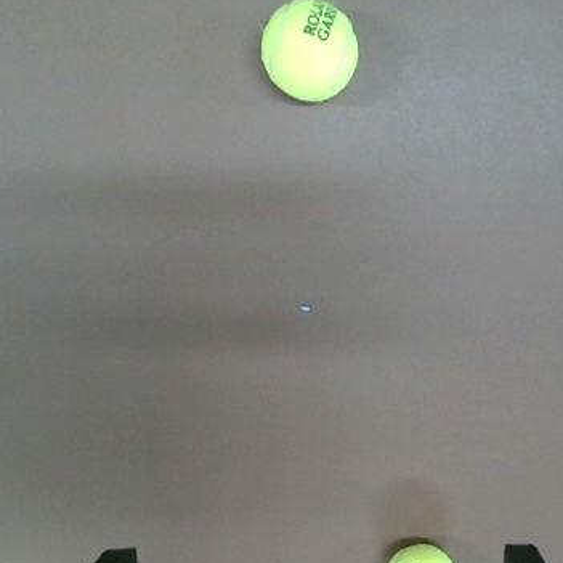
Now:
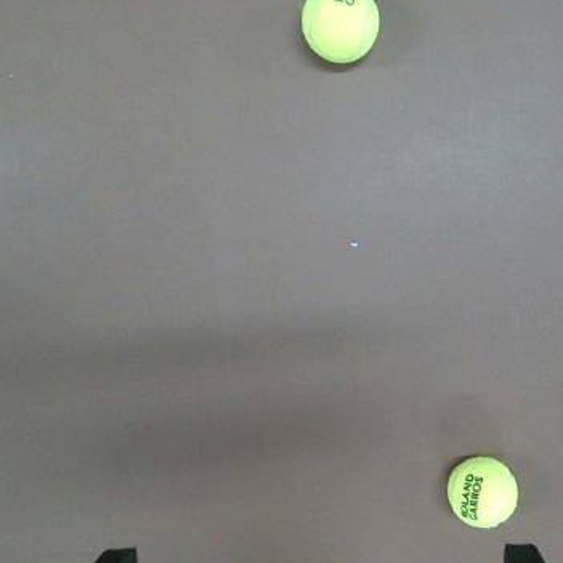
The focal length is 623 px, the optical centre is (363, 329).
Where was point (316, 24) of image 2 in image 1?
[279, 57]
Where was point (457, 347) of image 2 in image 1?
[411, 427]
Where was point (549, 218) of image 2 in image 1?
[528, 300]
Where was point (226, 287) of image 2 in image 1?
[152, 343]
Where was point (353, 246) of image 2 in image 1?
[304, 309]
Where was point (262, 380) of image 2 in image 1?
[188, 446]
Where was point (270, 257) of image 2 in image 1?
[205, 313]
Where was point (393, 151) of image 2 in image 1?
[360, 207]
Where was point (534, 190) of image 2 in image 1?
[517, 267]
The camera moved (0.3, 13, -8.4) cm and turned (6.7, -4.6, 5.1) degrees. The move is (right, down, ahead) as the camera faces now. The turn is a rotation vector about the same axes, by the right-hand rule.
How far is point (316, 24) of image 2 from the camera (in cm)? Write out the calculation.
Same point in image 1: (279, 57)
Lens distortion: small
Corrected for the turn = (279, 57) rotated by (-6.7, 4.6, -5.1) degrees = (312, 148)
Disparity in y = 148 - 24 = 124 px
Pixels from centre = 148 - 329 = -181 px
Depth = (focal length * move down - pixels from centre * move ahead) / disparity = (623 * 13 - (-181) * (-8.4)) / 124 = (8099 - 1520.4) / 124 = 6578.6 / 124 = 53.1 cm
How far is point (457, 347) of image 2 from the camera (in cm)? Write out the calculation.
Same point in image 1: (411, 427)
Lens distortion: small
Corrected for the turn = (411, 427) rotated by (-6.7, 4.6, -5.1) degrees = (476, 498)
Disparity in y = 498 - 347 = 151 px
Pixels from centre = 498 - 329 = 169 px
Depth = (focal length * move down - pixels from centre * move ahead) / disparity = (623 * 13 - 169 * (-8.4)) / 151 = (8099 - (-1419.6)) / 151 = 9518.6 / 151 = 63.0 cm
